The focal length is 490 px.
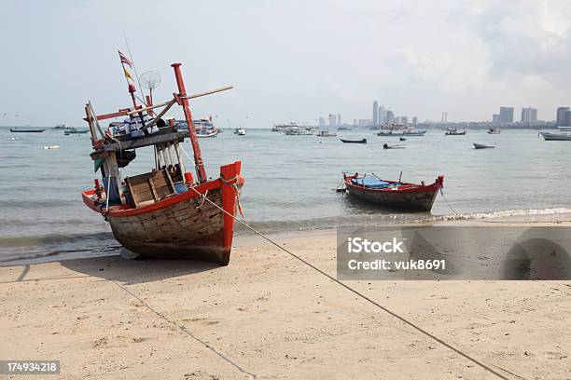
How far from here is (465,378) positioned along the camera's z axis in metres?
5.52

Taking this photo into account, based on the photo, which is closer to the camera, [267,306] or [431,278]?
[267,306]

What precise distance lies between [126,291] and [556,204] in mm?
20571

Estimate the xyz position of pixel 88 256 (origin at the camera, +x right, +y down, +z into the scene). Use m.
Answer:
(-5.46, 1.84, 13.66)

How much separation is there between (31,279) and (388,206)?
14.1 meters

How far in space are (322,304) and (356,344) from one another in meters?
1.79

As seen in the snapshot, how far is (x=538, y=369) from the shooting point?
5.65m

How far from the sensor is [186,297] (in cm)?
909

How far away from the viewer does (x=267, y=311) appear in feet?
26.3

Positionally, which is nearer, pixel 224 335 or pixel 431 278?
pixel 224 335

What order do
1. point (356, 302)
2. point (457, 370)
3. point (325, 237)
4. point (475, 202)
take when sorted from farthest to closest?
point (475, 202)
point (325, 237)
point (356, 302)
point (457, 370)

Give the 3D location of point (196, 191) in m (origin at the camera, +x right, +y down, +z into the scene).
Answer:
(-1.88, 0.03, 10.45)

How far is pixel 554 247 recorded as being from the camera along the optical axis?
1227 cm

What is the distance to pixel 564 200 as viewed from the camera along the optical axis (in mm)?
24047

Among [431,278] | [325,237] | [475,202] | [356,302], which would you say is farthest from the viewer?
[475,202]

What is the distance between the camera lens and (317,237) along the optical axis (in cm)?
1517

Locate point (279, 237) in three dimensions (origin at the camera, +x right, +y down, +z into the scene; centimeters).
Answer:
(-19, 154, 1586)

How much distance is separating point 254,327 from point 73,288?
475cm

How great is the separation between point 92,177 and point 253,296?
3069 cm

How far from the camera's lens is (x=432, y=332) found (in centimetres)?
684

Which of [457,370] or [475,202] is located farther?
[475,202]

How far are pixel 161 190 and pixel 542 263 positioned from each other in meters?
9.25

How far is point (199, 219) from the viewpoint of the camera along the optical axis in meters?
10.9
